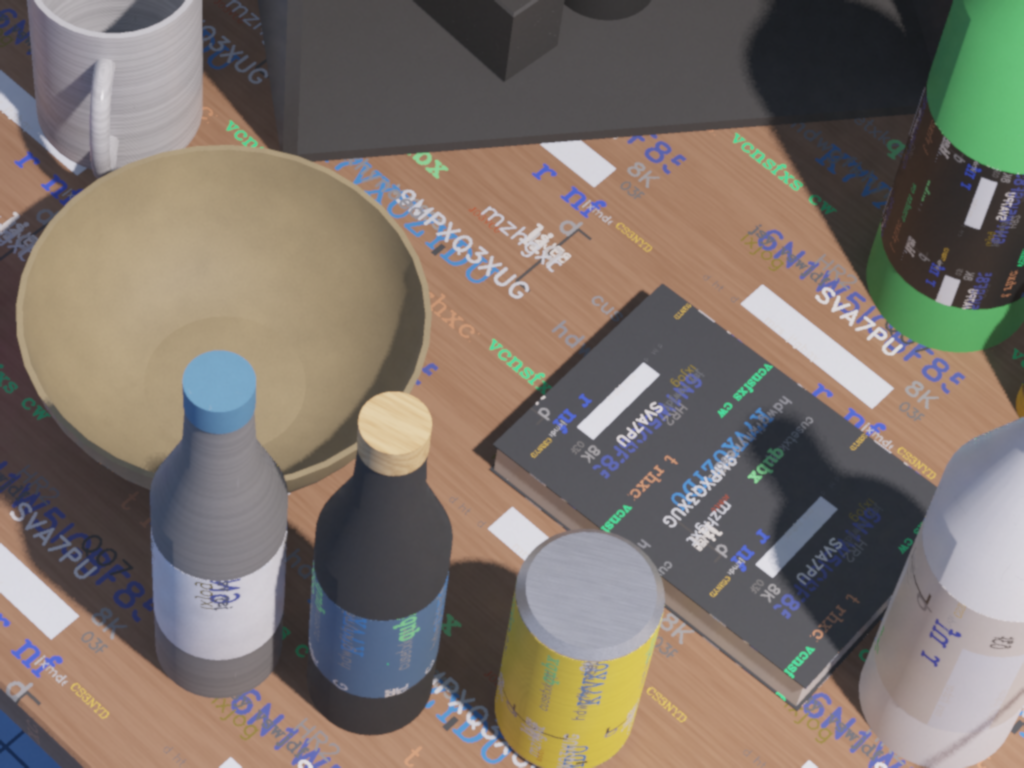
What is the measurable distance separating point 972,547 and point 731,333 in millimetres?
305

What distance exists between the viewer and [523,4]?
1.527 m

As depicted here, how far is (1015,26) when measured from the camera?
1.312m

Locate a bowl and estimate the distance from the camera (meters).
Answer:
(223,284), 1.484 meters

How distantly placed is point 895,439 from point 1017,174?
0.167 metres

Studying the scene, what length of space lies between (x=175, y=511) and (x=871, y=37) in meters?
0.557

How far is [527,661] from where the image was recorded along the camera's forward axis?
1290 millimetres

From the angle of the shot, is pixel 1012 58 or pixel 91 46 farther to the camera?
pixel 91 46

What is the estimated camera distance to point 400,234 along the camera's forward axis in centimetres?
143.5

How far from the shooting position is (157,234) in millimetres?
1471

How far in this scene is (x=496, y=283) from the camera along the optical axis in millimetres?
1509

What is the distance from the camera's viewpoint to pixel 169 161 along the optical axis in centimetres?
145.1

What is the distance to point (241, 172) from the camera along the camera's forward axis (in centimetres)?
146.4

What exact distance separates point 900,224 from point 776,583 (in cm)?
19.9

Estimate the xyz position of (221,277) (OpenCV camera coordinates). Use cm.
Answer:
(-14.8, -5.4, 148.3)

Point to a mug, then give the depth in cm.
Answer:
(116, 77), 145.9 cm

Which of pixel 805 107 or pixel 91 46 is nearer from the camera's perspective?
pixel 91 46

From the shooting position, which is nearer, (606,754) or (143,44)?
(606,754)

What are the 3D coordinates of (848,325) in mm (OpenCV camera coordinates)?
(175, -30, 1514)
